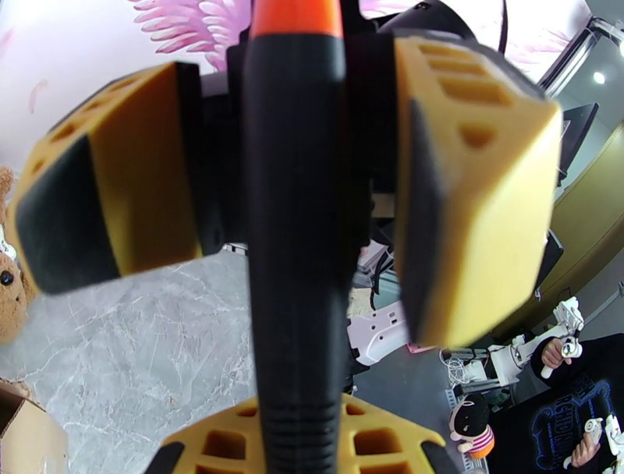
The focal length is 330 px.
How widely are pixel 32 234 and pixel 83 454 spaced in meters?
0.404

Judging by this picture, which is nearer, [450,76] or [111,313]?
[450,76]

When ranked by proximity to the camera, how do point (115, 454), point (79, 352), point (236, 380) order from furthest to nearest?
point (236, 380), point (79, 352), point (115, 454)

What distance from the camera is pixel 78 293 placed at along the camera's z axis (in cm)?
38.5

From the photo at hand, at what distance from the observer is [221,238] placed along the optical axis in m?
0.112

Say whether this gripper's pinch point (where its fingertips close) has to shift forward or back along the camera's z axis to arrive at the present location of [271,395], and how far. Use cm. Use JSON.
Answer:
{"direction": "back", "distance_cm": 4.4}

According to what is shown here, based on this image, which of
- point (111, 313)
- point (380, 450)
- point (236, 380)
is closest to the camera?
point (380, 450)

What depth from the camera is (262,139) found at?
4.1 centimetres

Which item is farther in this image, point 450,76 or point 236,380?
point 236,380

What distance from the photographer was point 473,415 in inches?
22.32

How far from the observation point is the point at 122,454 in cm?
28.6

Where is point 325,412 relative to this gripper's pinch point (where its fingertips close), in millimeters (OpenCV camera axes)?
(1, -22, -43)

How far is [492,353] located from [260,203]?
3.685ft

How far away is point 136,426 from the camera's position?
1.058 ft

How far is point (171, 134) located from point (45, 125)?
593 millimetres

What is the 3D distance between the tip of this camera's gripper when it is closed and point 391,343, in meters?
0.339

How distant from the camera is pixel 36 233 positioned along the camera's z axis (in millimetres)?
36

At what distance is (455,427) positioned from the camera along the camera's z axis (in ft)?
1.874

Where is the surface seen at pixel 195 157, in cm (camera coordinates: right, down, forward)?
(-3.1, -2.5, 8.8)

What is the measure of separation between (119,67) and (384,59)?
0.506m

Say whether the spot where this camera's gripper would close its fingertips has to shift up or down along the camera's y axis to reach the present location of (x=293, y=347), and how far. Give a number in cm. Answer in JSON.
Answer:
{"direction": "up", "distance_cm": 3.4}

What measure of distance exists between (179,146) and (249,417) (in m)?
0.072

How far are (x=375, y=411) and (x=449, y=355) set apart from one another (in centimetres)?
84.9

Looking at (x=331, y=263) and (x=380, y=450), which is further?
(x=380, y=450)

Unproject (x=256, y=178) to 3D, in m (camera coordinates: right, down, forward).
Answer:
(-0.006, -0.009, 0.042)

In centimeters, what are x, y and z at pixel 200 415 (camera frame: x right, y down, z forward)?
(-14.2, 23.4, 38.6)

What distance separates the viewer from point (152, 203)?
2.71 inches
